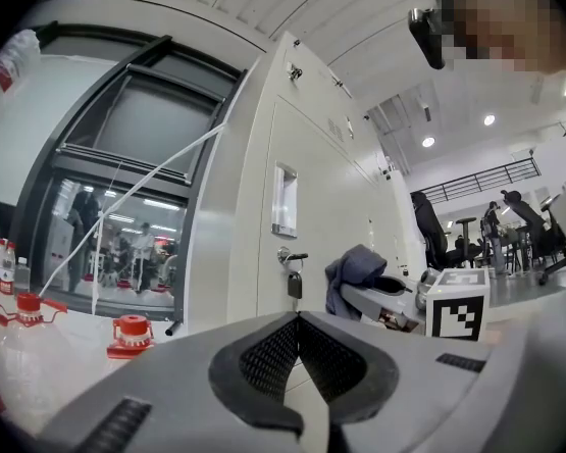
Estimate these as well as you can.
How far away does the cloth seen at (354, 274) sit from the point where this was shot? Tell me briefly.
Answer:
The camera sees the cloth seen at (354, 274) at a depth of 18.2 cm.
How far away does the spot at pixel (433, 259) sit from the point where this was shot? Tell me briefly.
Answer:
The camera sees the spot at pixel (433, 259) at a depth of 123.5 cm.
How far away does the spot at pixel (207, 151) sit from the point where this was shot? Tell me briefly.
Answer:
The camera sees the spot at pixel (207, 151) at a depth of 88.4 cm.
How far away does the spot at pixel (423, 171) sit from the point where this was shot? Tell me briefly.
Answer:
The camera sees the spot at pixel (423, 171) at a depth of 472.5 cm.
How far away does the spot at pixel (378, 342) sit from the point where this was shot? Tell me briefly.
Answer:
The camera sees the spot at pixel (378, 342) at a depth of 5.5 cm.
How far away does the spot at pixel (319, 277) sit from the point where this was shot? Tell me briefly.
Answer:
The camera sees the spot at pixel (319, 277) at a depth of 21.6 cm.
